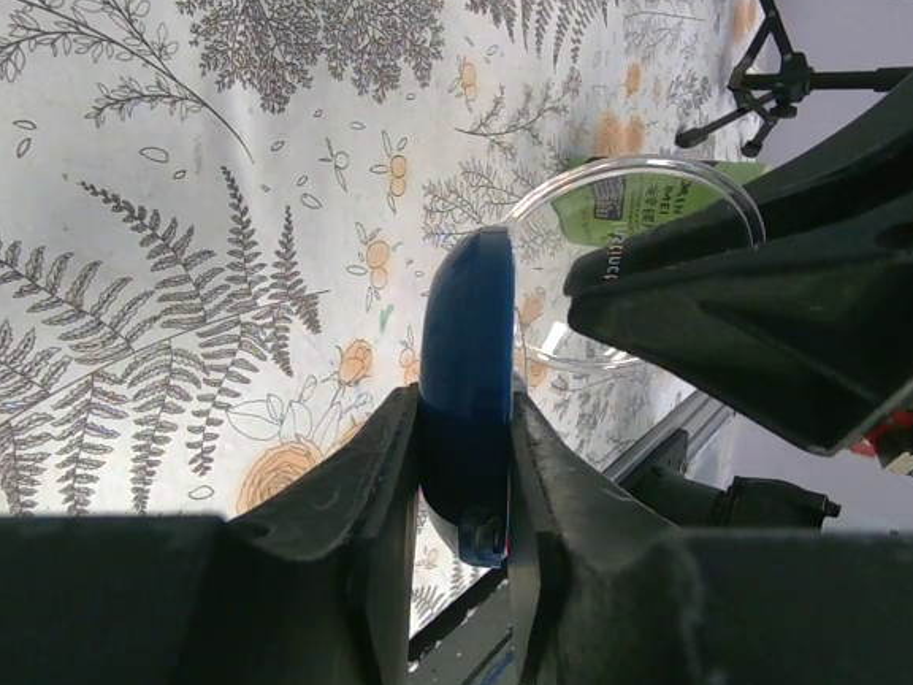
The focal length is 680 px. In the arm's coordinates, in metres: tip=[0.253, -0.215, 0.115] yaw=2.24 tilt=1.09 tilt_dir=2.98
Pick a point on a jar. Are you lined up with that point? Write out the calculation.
Jar: at (465, 327)
Spot straight below the gripper: (181, 331)
Error right in the picture ≈ -0.009 m (as if seen from straight overhead; perspective puts the point's pixel right of the landing spot)
Error up in the picture ≈ 0.021 m
Picture right, in the arm's axes = (cos(yaw), sin(yaw)) = (cos(2.24), sin(2.24)) = (-0.620, 0.784)
Picture up, in the arm's axes = (-sin(yaw), cos(yaw)) = (-0.784, -0.620)
Move = error right * picture right + error up * picture up = -0.009 * (-0.620, 0.784) + 0.021 * (-0.784, -0.620) = (-0.011, -0.020) m
New position = tip + move = (0.253, -0.215) + (-0.011, -0.020) = (0.242, -0.235) m
Distance to move = sqrt((-0.011)^2 + (-0.020)^2) = 0.023 m
Lined up (within 0.02 m)? 0.023 >= 0.02, so no
